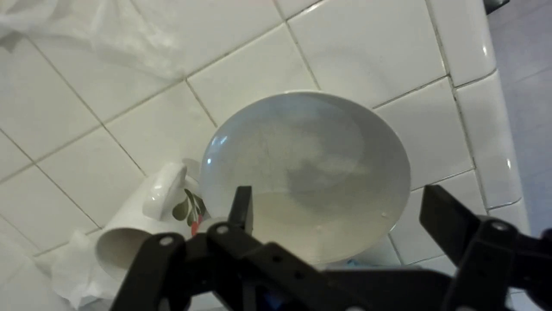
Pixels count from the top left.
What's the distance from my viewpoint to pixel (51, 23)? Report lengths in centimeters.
28.5 cm.
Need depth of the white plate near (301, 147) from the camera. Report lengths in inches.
13.0 in.
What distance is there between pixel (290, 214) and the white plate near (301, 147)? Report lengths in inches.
3.5 in.
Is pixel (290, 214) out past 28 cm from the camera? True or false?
True.
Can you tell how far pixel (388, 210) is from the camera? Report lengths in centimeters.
33.7 cm.
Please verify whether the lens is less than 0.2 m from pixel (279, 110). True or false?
False.
